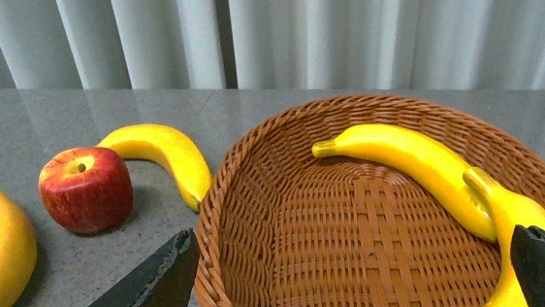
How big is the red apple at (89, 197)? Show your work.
Actual size: about 7.5 cm
Opposite edges: (73, 149), (100, 230)
Size in the image = sqrt((100 - 73)^2 + (230 - 149)^2) = 85 px
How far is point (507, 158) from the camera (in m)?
0.331
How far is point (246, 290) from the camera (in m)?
0.243
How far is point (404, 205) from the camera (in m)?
0.347
